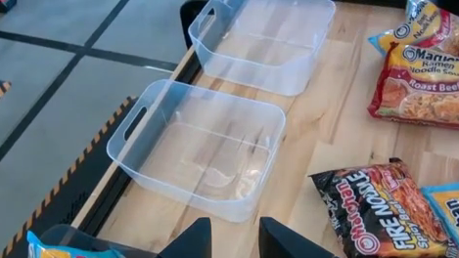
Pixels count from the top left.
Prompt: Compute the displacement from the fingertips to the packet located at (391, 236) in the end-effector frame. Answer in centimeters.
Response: In the tool frame, the packet located at (391, 236) is offset from the fingertips by 18.5 cm to the right, 11.5 cm down and 19.2 cm forward.

